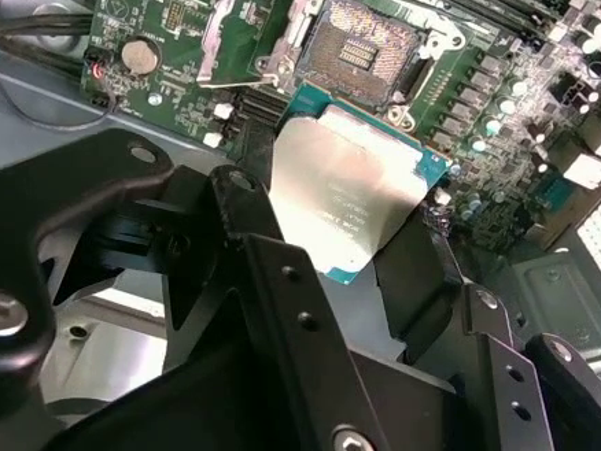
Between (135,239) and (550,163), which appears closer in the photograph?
(135,239)

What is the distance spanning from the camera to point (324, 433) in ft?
0.210

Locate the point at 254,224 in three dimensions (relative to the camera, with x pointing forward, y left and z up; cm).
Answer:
(10.1, 0.8, 0.0)

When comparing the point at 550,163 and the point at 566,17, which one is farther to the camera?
the point at 550,163

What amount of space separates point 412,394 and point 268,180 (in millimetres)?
59

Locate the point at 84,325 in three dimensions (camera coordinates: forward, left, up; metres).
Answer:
(0.429, 0.171, -0.079)

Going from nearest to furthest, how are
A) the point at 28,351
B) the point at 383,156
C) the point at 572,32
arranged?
the point at 28,351 → the point at 383,156 → the point at 572,32

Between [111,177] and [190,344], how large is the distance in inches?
1.30

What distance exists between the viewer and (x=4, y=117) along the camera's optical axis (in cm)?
28.5

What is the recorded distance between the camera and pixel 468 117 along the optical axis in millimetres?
325

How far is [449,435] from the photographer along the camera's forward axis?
83mm

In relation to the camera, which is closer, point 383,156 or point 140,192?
point 140,192

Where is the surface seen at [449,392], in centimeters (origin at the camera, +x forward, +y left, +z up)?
(9.2, -2.5, -2.8)

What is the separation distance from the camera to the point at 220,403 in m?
0.071

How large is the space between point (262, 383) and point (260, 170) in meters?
0.063

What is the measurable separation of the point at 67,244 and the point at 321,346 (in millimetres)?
44

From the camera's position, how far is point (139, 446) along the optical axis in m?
0.062

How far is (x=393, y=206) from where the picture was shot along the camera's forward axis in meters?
0.146

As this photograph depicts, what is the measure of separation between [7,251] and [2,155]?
0.222m

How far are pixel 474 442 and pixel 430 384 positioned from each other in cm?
1.2

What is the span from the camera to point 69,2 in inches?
12.16

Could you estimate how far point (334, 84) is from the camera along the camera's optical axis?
31.5 cm

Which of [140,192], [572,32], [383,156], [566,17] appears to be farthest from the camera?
[572,32]
